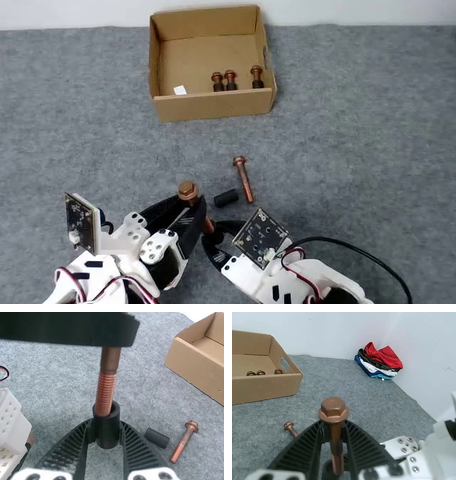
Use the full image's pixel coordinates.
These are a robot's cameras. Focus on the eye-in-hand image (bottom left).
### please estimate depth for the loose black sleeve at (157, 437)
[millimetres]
Roughly 229 millimetres

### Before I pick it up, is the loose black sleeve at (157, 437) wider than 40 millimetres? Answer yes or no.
No

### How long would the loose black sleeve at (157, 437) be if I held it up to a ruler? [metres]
Roughly 0.03 metres

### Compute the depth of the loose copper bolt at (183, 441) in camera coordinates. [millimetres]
Roughly 236 millimetres

